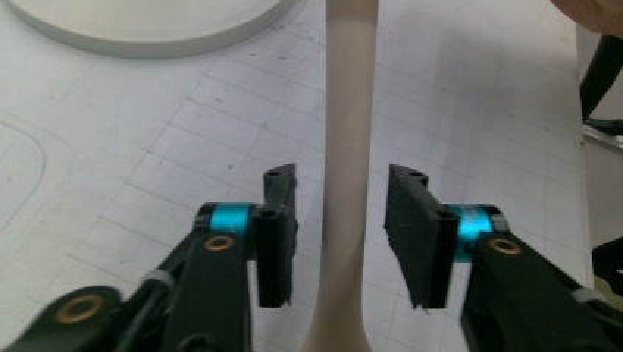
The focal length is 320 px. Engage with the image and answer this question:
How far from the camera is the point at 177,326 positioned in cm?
4.6

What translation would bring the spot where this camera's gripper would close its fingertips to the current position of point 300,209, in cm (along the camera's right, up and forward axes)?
(-1.5, -0.9, 4.9)

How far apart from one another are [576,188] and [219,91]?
0.730 feet

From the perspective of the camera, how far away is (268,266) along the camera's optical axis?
7.1cm

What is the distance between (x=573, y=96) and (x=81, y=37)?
32.5 centimetres

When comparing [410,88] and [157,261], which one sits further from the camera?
[410,88]

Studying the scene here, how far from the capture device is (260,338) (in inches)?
5.32

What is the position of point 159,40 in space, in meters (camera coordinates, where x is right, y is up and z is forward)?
(-0.088, 0.079, 0.184)

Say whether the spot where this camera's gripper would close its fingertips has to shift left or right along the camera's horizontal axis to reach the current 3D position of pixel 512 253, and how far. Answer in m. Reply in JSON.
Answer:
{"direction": "right", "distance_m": 0.032}

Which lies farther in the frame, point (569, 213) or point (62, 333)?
point (569, 213)

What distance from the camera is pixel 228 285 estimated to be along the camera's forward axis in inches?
2.17

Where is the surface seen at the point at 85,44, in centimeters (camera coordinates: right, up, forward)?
(-13.2, 7.7, 18.5)

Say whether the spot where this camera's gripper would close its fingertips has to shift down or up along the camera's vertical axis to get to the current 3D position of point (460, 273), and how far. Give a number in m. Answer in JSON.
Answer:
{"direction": "down", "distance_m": 0.041}

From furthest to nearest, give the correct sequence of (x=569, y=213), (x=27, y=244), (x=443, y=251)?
1. (x=569, y=213)
2. (x=27, y=244)
3. (x=443, y=251)

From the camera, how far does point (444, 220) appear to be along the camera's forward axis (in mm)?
70

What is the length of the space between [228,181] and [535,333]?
0.464ft

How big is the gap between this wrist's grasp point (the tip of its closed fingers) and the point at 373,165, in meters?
0.073

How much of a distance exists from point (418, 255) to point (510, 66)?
219 millimetres

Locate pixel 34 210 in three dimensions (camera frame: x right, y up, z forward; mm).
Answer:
(-128, -16, 146)

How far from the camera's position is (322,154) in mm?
179

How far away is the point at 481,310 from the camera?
6.6 cm

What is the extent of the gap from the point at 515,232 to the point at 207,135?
176mm

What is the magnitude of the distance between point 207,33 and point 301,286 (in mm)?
156

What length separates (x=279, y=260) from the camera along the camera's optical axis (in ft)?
0.232

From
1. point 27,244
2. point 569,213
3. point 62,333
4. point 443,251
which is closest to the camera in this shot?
point 62,333

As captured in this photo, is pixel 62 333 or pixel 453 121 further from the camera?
pixel 453 121

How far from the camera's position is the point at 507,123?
0.208m
